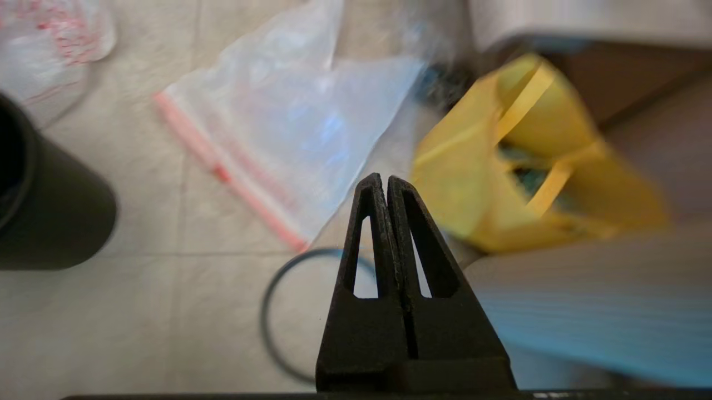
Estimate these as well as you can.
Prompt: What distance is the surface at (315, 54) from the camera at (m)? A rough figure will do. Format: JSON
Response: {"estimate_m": 0.71}

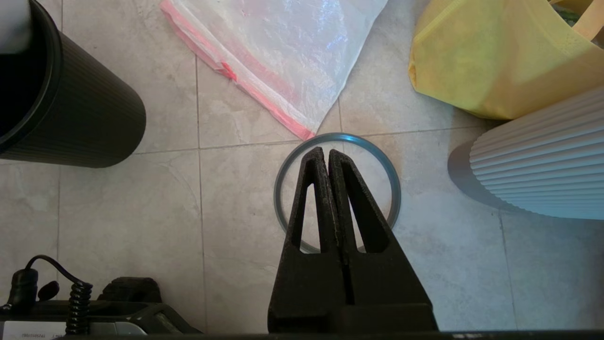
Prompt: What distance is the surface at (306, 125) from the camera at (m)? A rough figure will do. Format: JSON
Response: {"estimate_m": 0.63}

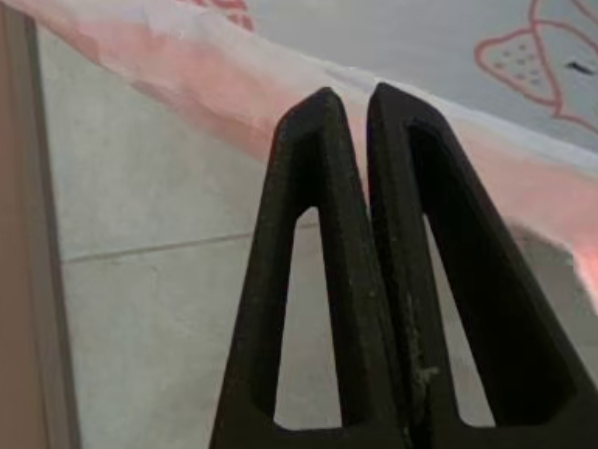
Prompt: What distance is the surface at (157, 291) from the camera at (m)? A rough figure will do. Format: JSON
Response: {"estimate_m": 0.66}

